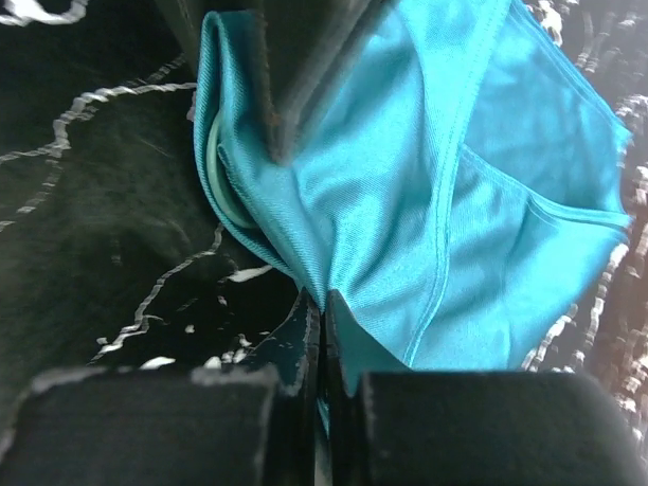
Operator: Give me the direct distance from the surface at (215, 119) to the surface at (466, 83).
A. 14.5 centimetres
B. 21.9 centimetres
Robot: A.
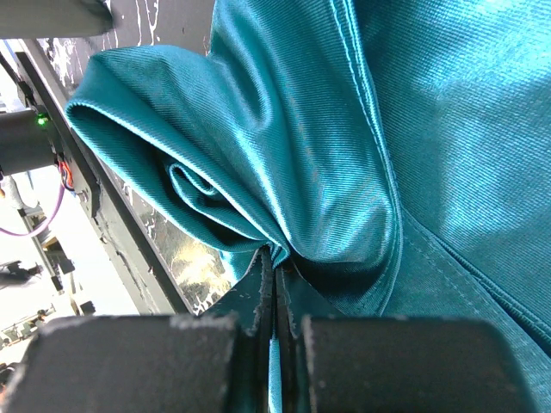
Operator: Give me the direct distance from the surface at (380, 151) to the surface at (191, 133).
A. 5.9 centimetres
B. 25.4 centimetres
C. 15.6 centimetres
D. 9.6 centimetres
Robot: A.
